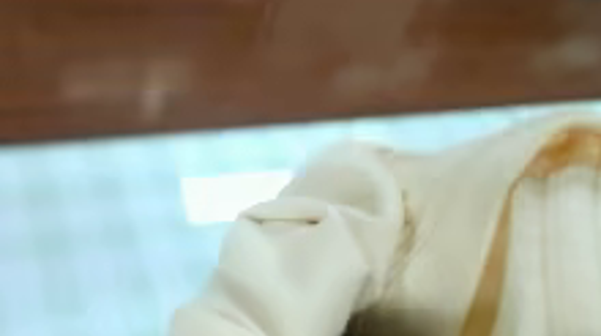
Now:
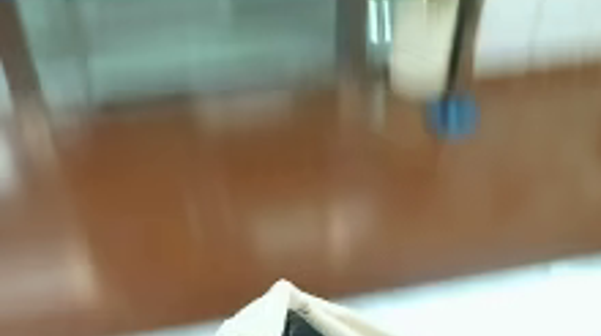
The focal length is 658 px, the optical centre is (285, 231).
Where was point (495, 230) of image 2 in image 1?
[317, 75]
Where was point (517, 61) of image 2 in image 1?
out of view
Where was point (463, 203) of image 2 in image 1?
[289, 44]
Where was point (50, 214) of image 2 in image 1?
out of view
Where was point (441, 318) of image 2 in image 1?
[254, 152]
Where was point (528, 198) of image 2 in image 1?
[352, 48]
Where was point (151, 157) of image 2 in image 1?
out of view
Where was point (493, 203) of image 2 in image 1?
[318, 48]
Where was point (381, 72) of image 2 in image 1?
out of view
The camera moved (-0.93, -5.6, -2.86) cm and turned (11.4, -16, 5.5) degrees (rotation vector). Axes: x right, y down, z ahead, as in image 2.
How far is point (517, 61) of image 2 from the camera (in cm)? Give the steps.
Same point in image 1: out of view, so can't triangulate
Depth ≈ 142.4 cm
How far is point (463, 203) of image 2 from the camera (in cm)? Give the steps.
Same point in image 1: (289, 44)
Lens distortion: small
Without the rotation = (289, 44) rotated by (-11.4, 16, -5.5) degrees = (463, 167)
Parallax in y = 167 - 203 = -36 px
Pixels from centre = 167 - 231 = -64 px
Depth = (focal length × move down - pixels from centre × move ahead) / parallax = (658 × (-5.6) - (-64) × (-2.86)) / (-36) = (-3684.8 - 183.04) / (-36) = -3867.84 / (-36) = 107.4 cm
